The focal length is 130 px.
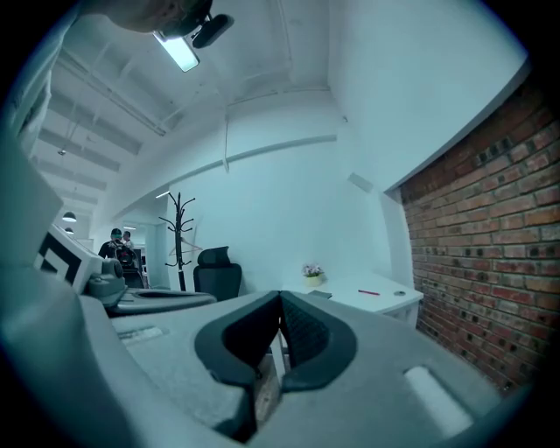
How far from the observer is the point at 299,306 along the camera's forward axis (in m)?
0.08

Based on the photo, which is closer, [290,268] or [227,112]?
[290,268]

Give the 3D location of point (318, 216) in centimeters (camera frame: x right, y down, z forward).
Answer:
(34.7, -8.1, 121.1)

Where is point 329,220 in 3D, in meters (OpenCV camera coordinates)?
(0.450, -0.047, 1.187)

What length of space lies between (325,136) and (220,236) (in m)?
1.60

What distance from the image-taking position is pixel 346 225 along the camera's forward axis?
1.15 metres

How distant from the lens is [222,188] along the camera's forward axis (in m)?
1.46

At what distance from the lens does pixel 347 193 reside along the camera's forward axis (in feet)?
3.91

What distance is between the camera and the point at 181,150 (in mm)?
1680

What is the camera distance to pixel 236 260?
1.29 metres

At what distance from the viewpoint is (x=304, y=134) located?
1308 mm

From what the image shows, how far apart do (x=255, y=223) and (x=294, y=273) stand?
61.6cm

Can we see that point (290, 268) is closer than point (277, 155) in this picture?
Yes

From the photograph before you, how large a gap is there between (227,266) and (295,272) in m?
0.61

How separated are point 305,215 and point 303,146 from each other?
0.81 m

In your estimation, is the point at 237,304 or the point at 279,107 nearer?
the point at 237,304

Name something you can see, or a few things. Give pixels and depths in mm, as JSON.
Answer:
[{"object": "red pen", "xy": [368, 292], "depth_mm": 673}]

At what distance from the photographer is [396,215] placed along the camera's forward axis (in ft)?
3.03
